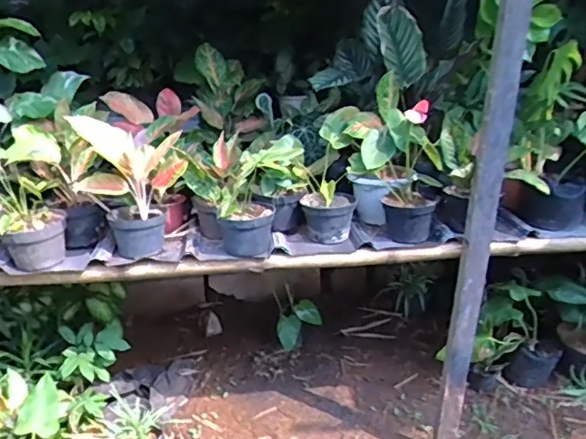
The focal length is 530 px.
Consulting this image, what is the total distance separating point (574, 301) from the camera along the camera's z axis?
7.228ft

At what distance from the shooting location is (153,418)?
1.883 meters

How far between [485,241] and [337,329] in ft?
4.453

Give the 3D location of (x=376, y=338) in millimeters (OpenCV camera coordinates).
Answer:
(431, 614, 2747)

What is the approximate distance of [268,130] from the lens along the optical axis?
2126 millimetres

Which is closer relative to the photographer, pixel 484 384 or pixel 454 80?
pixel 454 80

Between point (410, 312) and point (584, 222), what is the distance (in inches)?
47.49

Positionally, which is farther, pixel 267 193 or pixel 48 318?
pixel 48 318

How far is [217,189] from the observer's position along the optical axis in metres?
1.716

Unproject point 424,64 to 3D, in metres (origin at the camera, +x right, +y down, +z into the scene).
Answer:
(0.459, -0.539, 1.864)

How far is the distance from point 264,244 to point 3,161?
0.819 metres

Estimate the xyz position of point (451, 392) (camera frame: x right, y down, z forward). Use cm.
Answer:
(56.7, 61.8, 191.0)

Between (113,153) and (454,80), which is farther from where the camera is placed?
(454,80)

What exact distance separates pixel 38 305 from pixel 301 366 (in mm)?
1186

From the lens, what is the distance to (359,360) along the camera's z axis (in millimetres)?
2572

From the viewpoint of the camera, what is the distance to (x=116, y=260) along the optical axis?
162.2 cm

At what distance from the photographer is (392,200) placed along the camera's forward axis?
170.5 centimetres

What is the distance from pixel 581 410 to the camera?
7.269 ft

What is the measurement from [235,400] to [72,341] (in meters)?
0.740

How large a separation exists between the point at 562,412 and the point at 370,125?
1490 mm

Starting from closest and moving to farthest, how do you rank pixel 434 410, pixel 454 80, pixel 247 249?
pixel 247 249, pixel 454 80, pixel 434 410

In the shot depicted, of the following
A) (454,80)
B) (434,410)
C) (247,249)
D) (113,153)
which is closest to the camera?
(113,153)

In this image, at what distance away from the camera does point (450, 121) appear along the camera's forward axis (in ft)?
5.848
